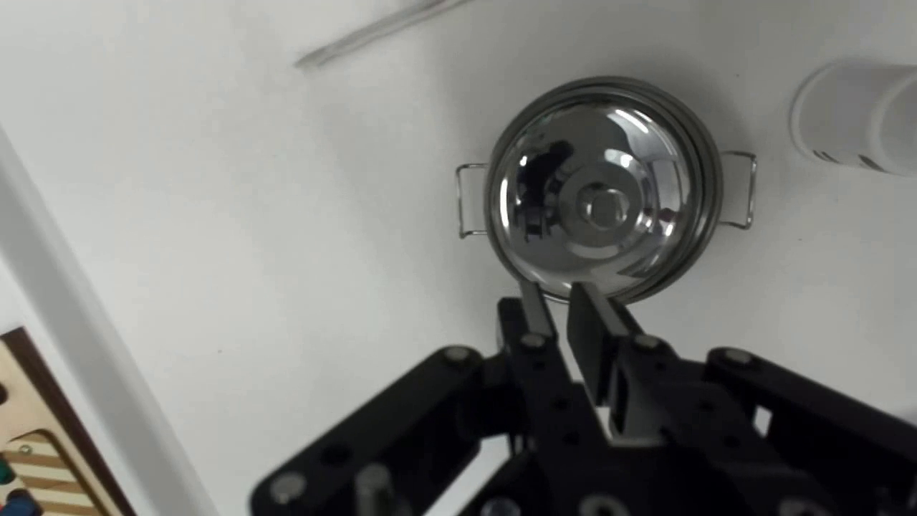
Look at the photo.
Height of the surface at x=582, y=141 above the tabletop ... 42 mm
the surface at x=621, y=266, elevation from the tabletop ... 46 mm
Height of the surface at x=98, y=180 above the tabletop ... 0 mm
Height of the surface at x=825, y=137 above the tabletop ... 23 mm
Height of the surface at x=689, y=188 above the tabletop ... 45 mm
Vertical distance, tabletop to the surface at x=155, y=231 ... 0 mm
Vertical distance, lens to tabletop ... 261 mm
